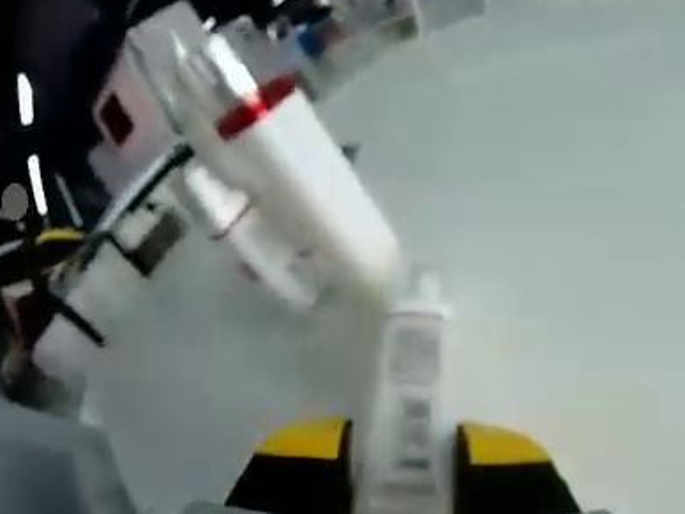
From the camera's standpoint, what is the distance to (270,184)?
0.18 m

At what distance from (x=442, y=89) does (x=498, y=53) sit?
112mm

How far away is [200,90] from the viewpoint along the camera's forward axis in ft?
0.58

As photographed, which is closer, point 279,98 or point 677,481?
point 677,481

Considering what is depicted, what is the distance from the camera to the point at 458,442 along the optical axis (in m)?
0.09

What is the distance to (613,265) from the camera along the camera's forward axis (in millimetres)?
136

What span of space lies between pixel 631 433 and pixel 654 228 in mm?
102

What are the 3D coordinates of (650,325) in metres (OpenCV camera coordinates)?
(0.117, 0.028, 0.107)

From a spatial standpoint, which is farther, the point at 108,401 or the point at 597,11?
the point at 597,11

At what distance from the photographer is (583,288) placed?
13.9cm

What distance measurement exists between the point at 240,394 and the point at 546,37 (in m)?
0.55

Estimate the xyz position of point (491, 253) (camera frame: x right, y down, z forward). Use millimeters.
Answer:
(79, -2, 189)

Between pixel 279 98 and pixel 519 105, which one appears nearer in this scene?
pixel 279 98

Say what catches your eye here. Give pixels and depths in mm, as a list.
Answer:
- small white bottle (405, 405): 97 mm

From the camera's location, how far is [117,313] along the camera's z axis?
1.61 meters

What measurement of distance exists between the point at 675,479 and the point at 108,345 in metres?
0.65

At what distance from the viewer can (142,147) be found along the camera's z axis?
803 mm

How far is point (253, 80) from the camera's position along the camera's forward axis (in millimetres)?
165
